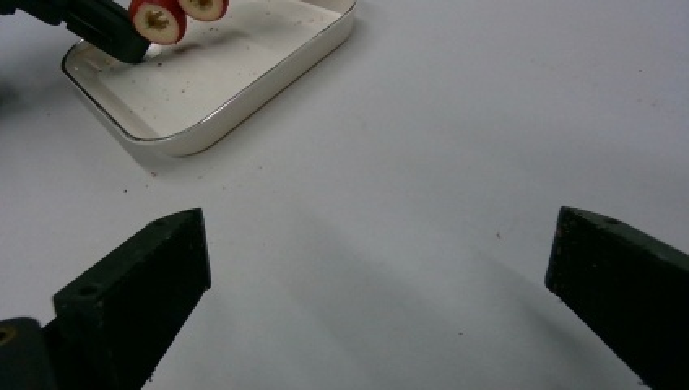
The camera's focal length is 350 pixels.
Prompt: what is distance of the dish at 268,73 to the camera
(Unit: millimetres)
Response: 169 mm.

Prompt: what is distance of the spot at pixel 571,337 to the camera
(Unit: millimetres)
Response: 100 mm.

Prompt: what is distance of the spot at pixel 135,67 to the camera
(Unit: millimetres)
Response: 229 mm.

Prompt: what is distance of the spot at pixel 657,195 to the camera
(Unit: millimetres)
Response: 119 mm.

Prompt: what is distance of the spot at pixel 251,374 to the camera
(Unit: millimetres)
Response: 110 mm.

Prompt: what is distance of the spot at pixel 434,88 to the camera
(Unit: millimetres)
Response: 169 mm.

